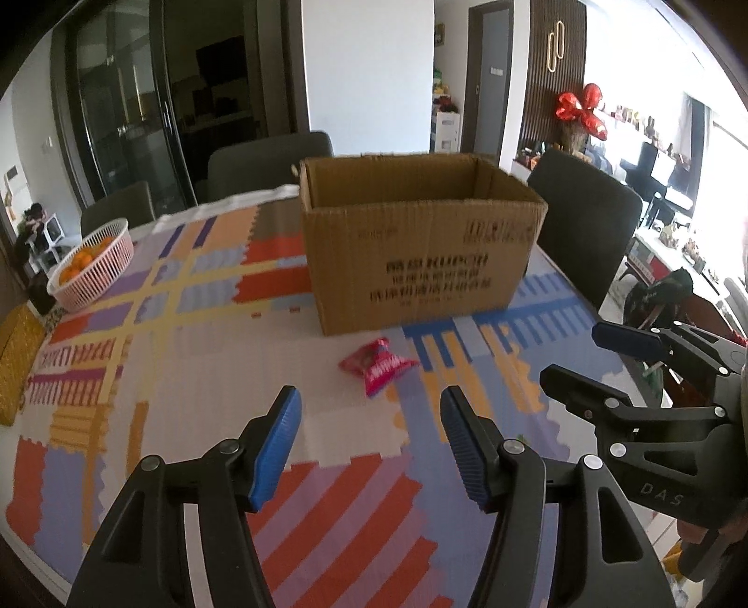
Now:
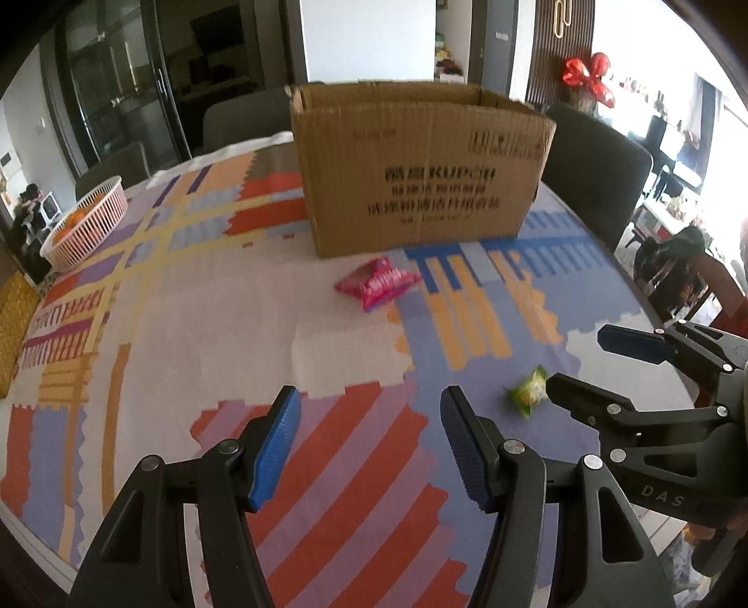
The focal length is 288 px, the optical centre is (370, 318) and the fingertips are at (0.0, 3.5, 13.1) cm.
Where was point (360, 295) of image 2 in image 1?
[363, 376]
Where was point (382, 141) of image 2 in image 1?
[385, 238]
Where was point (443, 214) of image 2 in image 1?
[438, 296]
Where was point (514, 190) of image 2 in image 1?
[505, 270]
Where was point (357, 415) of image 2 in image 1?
[361, 481]
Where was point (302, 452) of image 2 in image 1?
[315, 511]
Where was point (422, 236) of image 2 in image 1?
[419, 314]
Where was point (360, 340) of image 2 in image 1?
[362, 417]
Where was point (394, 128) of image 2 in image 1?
[396, 227]
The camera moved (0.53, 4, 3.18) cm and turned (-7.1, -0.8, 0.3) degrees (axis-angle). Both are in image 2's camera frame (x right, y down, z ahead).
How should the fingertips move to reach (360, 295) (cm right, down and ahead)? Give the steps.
In image 1: (363, 376)
Lens distortion: small
Corrected for the turn = (363, 376) rotated by (7.1, 0.8, -0.3) degrees = (367, 340)
Shift in y = 340 - 295 = 45 px
Pixels from centre = 340 - 318 = 22 px
Depth = (focal length * move down - pixels from centre * move ahead) / shift = (288 * 4 - 22 * 3.18) / 45 = (1152 - 69.96) / 45 = 1082.04 / 45 = 24.0 cm
Right of the camera = (x - centre x) * depth / focal length = (360 - 370) * 24.0 / 288 = -0.8 cm
Down from the camera = (y - centre y) * depth / focal length = (295 - 318) * 24.0 / 288 = -1.9 cm
From the fingertips = (right, down, depth) - fingertips = (-0.8, -1.9, 24.0) - (0.0, 3.5, 13.1) = (-0.8, -5.4, 10.9) cm
If I closed now, would that point be between the fingertips? no
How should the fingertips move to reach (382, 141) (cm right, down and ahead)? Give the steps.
In image 1: (385, 238)
Lens distortion: too large to triangulate
Depth: about 18.7 cm
Right of the camera: about 0.9 cm
Down from the camera: about -13.3 cm
From the fingertips = (right, down, depth) - fingertips = (0.9, -13.3, 18.7) - (0.0, 3.5, 13.1) = (0.9, -16.8, 5.6) cm
If I closed now, would that point be between the fingertips? no
